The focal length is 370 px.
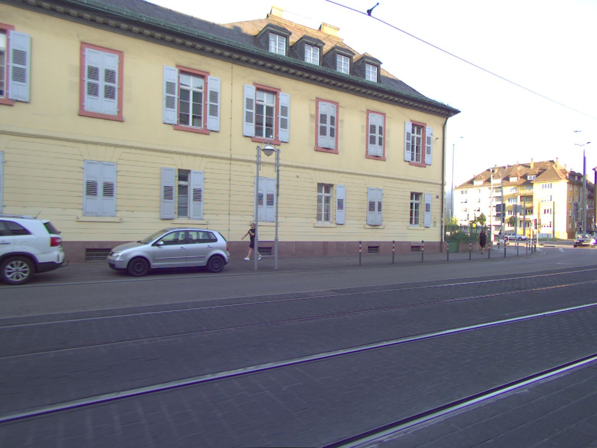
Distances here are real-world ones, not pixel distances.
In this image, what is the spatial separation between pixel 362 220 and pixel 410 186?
4.37 meters

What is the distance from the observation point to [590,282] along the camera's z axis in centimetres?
1032

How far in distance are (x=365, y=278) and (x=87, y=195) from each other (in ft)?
34.6

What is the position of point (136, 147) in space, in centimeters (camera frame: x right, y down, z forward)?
(-643, -292, 1442)

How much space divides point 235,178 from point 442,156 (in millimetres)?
14741

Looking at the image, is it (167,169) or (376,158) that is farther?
(376,158)

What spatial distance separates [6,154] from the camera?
12.2m

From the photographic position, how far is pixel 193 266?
12.9 metres

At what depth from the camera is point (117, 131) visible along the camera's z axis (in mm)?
14026

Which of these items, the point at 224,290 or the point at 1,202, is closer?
the point at 224,290

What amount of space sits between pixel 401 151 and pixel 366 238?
18.7ft

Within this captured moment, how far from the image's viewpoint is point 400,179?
73.3 feet

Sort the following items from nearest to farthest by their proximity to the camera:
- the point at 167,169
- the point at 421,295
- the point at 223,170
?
the point at 421,295 → the point at 167,169 → the point at 223,170

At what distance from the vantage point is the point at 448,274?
11458 millimetres

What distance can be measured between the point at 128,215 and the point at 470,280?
40.4 ft

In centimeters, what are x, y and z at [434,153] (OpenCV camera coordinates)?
(877, -437, 2403)

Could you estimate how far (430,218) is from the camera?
2388 cm

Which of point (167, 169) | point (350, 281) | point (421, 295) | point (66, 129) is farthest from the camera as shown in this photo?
point (167, 169)

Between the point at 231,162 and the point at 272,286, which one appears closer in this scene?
the point at 272,286

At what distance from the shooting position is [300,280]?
1042 cm

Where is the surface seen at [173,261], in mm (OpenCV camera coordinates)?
(-3971, 1159, 11503)

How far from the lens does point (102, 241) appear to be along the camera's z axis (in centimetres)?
1380

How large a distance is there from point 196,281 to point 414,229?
1651 centimetres
